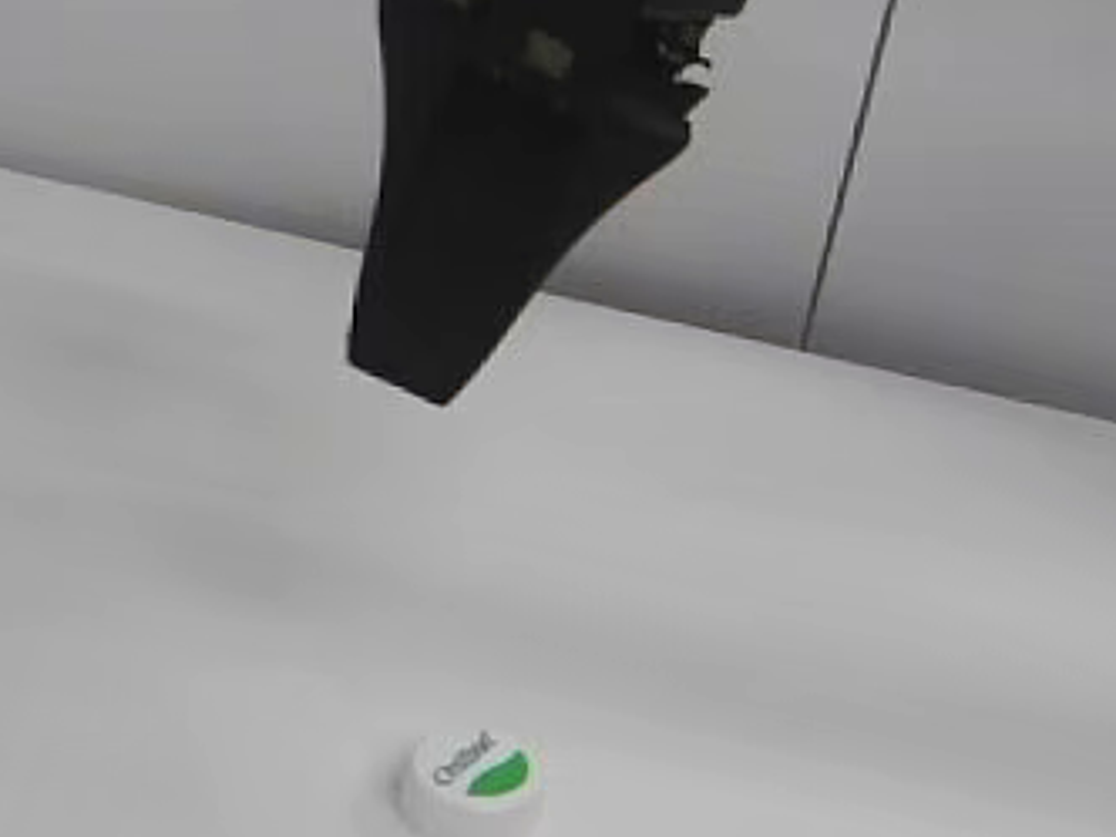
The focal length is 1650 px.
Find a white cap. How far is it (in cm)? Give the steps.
Location: (475, 781)
Opposite edges: (398, 789), (542, 789)
Apparent size = 542 − 398 = 144 px
Real size ≈ 3.3 cm
Depth = focal length × real size ÷ apparent size = 1650 × 3.3 ÷ 144 = 37.8 cm
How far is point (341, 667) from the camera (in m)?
0.426
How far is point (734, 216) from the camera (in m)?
0.702
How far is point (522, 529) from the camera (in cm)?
51.2
